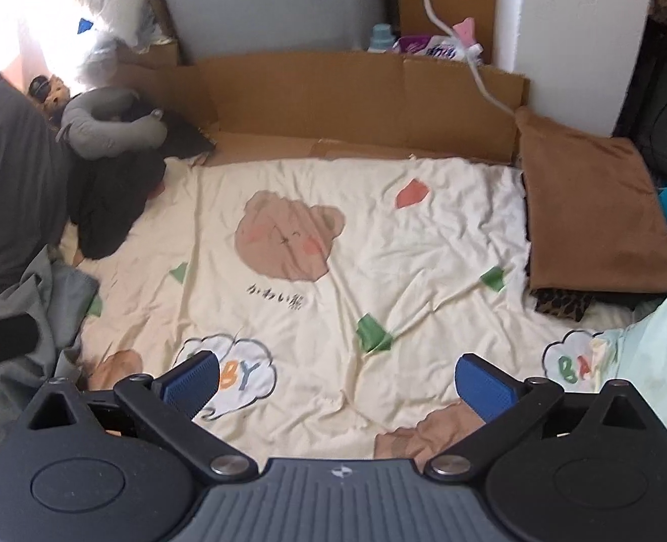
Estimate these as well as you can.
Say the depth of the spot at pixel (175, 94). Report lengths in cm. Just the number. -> 85.5
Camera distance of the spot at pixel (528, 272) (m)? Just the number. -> 0.544
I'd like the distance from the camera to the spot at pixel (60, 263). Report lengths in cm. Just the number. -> 68.7
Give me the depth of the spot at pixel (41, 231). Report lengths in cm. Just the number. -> 67.4
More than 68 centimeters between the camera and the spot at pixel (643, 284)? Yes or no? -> No
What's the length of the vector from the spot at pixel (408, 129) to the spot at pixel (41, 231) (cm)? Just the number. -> 87.1
